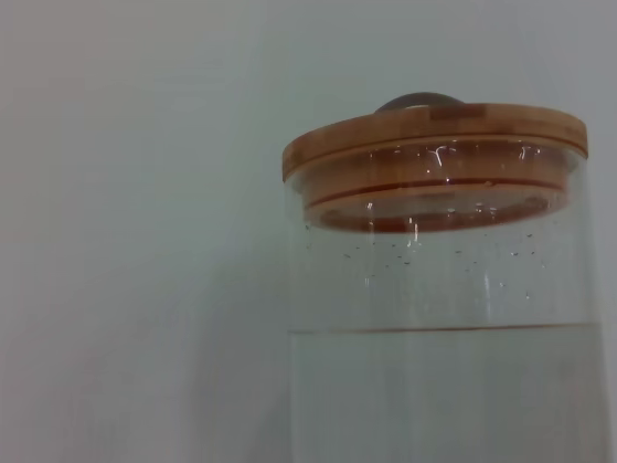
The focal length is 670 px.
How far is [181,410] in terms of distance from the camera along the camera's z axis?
42.0 centimetres

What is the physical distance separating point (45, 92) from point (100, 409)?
8.06 inches

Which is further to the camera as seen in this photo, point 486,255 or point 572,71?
point 572,71

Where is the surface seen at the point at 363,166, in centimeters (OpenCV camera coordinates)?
(2.4, -2.8, 29.2)

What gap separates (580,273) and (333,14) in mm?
268

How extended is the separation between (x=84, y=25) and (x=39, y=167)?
100mm

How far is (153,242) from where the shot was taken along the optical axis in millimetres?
432

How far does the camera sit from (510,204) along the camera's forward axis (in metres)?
0.302

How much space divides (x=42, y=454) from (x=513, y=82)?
1.340 ft

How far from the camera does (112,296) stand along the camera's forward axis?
42.2cm

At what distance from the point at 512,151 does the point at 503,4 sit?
0.903 feet

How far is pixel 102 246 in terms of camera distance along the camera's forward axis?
425 mm

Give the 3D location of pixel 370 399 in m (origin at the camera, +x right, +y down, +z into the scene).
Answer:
(0.028, 0.078, 0.312)

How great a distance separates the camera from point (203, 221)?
44.1 centimetres

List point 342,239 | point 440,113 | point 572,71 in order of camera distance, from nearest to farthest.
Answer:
1. point 440,113
2. point 342,239
3. point 572,71

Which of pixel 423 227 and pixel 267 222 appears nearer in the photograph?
pixel 423 227

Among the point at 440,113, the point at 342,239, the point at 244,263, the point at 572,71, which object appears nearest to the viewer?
the point at 440,113

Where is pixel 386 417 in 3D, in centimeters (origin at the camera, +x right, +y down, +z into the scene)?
(3.5, 8.4, 30.7)

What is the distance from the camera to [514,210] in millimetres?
310

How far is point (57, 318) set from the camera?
1.356ft

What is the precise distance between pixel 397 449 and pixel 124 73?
29.6 centimetres

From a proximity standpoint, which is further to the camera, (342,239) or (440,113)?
(342,239)

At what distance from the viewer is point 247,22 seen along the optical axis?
0.469m
